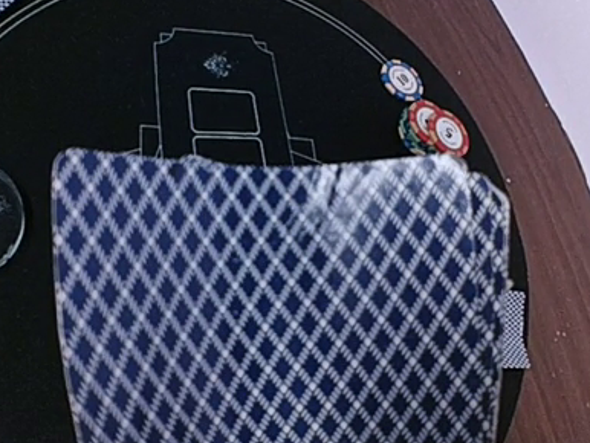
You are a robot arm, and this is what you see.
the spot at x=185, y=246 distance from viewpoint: 61 millimetres
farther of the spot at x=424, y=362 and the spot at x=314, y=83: the spot at x=314, y=83
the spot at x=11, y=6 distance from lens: 286 millimetres
